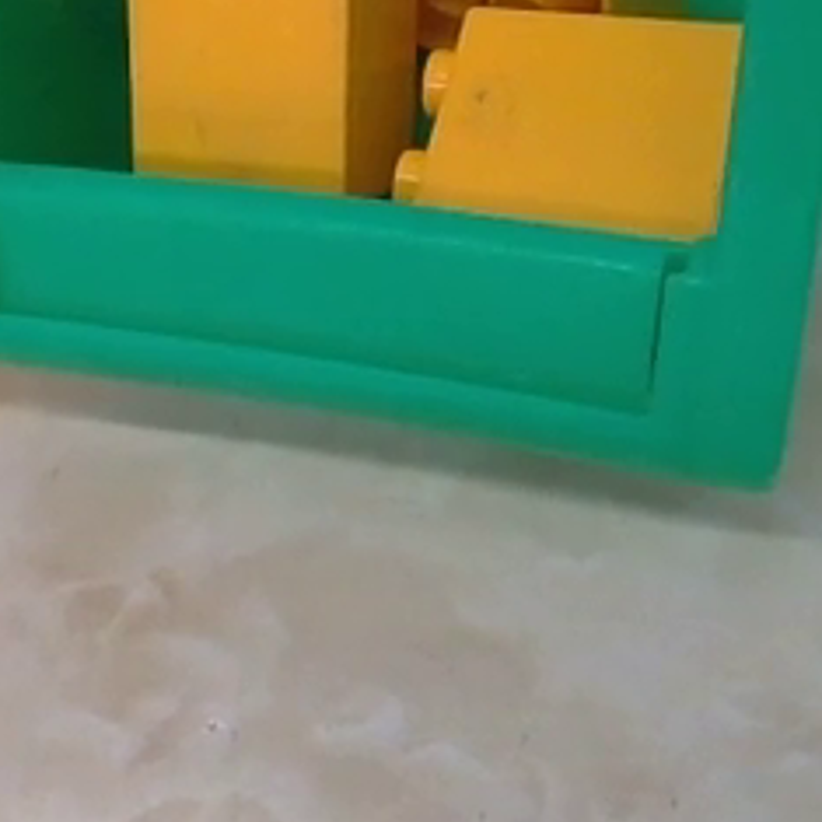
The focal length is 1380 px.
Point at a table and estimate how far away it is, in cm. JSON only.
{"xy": [327, 655], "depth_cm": 19.3}
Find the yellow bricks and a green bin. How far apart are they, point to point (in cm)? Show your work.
Yellow bricks: pixel (257, 43), depth ≈ 18.2 cm
Green bin: pixel (327, 271), depth ≈ 16.8 cm
Gap across the image ≈ 3.3 cm
Depth gap = 18.2 − 16.8 = 1.4 cm
Straight-line distance = √(gap across the image² + depth gap²) = √(3.3² + 1.4²) = 3.6 cm
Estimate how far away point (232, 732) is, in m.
0.192
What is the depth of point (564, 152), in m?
0.171
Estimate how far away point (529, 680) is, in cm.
18.3
